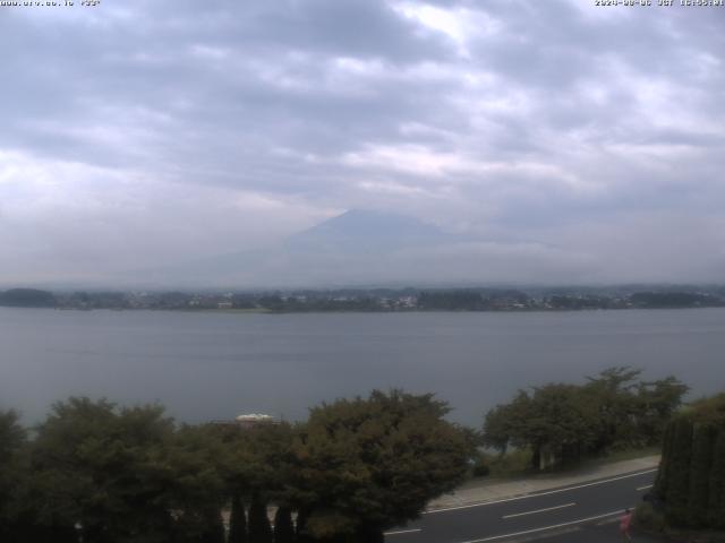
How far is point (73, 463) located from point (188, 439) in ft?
5.00

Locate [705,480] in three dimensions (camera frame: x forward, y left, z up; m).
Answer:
(12.47, -5.26, -3.21)

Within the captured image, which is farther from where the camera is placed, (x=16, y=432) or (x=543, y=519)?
(x=543, y=519)

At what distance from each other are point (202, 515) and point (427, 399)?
5.54m

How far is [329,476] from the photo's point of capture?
1126 centimetres

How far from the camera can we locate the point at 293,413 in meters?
34.2

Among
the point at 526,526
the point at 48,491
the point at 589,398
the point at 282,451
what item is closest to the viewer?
the point at 48,491

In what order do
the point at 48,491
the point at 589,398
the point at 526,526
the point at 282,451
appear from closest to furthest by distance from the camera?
the point at 48,491
the point at 282,451
the point at 526,526
the point at 589,398

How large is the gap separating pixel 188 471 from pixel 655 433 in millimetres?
16778

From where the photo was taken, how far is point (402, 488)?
37.4 feet

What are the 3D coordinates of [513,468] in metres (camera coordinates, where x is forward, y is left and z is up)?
(21.84, -4.07, -5.32)

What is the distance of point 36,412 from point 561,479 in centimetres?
2136

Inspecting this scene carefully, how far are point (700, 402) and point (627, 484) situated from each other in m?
4.46

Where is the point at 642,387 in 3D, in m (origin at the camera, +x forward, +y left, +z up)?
(25.58, -8.83, -3.66)

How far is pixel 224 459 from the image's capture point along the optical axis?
441 inches

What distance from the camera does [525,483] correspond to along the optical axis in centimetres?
1852

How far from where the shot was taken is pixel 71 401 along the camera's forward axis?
11562mm

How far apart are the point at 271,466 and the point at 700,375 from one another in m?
41.2

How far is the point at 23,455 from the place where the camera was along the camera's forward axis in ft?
35.1

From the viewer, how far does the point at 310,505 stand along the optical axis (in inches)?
458

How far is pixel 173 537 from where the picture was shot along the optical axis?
10781 mm

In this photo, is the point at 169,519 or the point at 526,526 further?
the point at 526,526

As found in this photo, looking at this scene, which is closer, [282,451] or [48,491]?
[48,491]
